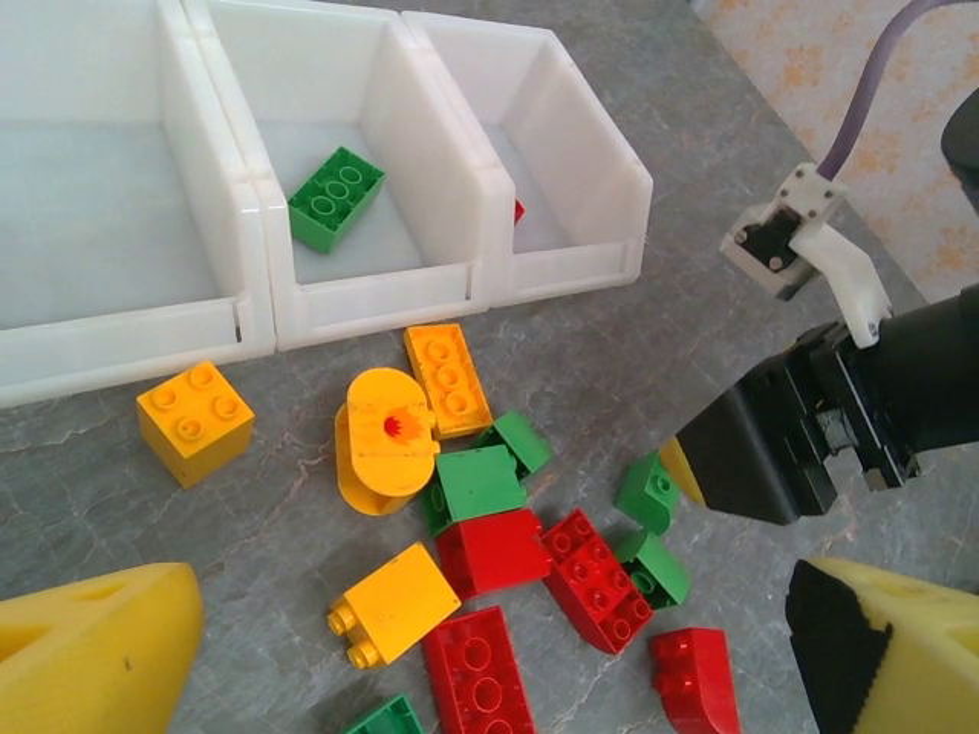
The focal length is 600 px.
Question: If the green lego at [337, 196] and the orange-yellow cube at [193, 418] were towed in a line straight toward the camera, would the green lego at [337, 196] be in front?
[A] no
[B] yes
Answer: [A] no

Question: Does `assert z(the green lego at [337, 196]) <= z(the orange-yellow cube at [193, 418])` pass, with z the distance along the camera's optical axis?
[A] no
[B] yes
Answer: [A] no

